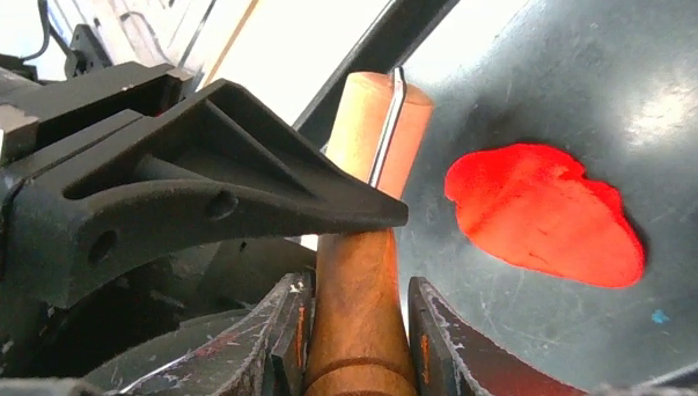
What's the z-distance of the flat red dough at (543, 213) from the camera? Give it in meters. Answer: ~0.237 m
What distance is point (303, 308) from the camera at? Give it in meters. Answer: ~0.128 m
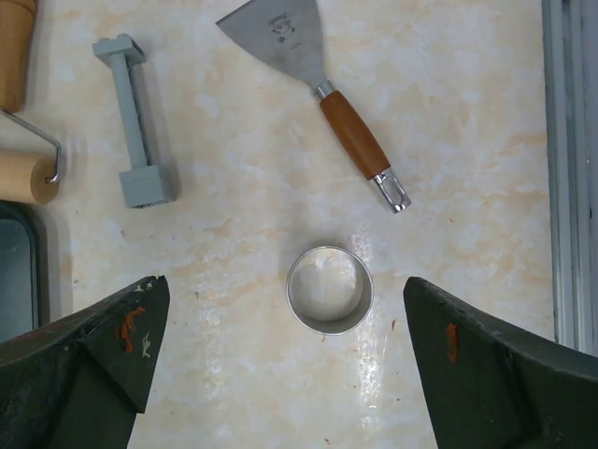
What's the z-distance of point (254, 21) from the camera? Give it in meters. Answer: ~0.350 m
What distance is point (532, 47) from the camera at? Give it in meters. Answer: ~0.357 m
